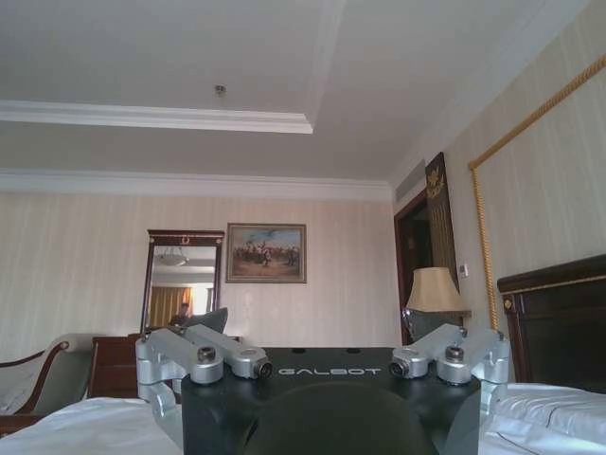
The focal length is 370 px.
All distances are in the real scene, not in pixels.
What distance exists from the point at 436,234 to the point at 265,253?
1.621 meters

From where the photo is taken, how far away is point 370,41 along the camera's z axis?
2087mm

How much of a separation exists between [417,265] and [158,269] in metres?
2.467

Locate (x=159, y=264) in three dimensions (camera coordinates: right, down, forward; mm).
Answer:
(-1324, 327, 3515)

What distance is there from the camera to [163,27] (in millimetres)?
2122

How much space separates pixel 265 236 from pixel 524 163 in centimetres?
237.3

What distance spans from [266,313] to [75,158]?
7.484ft

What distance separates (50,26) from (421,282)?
269.7cm

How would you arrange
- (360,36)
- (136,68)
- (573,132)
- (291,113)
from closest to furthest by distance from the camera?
(573,132) < (360,36) < (136,68) < (291,113)

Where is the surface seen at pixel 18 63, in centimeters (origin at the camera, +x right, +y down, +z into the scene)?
(-181.5, -108.2, 238.4)

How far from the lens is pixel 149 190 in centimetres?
374.0

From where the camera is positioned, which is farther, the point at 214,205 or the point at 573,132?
the point at 214,205

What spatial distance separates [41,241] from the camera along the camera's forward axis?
3505 mm

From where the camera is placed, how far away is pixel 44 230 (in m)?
3.534

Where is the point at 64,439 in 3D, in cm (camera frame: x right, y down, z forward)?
(-63.2, 56.3, 99.4)

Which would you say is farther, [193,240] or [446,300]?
[193,240]

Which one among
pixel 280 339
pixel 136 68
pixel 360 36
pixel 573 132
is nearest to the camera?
pixel 573 132

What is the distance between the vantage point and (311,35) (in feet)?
7.162

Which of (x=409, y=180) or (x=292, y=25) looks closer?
(x=292, y=25)

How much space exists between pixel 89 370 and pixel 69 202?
1631 mm

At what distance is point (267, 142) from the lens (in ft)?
10.400

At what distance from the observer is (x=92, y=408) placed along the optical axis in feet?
4.492

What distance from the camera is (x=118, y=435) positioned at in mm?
1030
